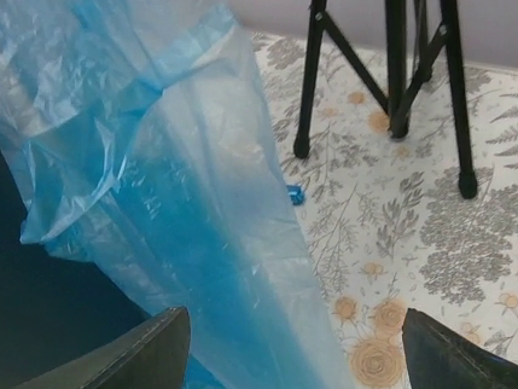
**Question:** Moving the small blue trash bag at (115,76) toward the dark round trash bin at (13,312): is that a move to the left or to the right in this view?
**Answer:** Left

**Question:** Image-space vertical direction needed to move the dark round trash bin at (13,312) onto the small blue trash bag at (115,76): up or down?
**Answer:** Up

